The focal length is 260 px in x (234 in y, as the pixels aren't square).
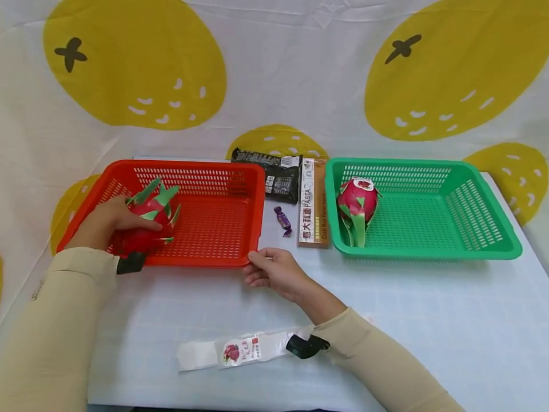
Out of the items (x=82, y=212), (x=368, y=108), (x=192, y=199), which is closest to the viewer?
(x=82, y=212)

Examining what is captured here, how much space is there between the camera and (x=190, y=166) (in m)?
0.618

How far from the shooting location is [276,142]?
0.703 meters

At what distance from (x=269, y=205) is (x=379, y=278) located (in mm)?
310

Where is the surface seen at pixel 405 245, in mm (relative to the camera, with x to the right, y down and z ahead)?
(293, 99, 582)

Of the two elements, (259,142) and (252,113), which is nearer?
(252,113)

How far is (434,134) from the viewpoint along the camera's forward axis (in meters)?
0.629

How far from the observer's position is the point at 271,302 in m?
0.519

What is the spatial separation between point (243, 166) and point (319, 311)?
38.4 centimetres

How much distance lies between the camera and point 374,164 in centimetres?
62.3

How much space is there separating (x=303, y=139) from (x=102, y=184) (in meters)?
0.475

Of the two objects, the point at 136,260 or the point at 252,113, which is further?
the point at 252,113

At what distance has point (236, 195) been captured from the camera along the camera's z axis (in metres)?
0.665

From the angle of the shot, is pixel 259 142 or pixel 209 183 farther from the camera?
pixel 259 142

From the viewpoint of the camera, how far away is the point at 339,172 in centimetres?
62.5

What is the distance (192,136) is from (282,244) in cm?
39.8

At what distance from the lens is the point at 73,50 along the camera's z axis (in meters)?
0.473

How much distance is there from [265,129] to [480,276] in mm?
610

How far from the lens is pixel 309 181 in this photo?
26.25 inches

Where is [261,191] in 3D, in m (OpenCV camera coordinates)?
(-0.027, -0.035, 0.553)

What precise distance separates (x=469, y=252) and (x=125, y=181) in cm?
77.8

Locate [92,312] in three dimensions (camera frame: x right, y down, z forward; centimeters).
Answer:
(-21.4, 14.0, 32.2)

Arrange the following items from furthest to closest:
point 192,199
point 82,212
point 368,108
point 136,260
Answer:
point 192,199, point 368,108, point 82,212, point 136,260
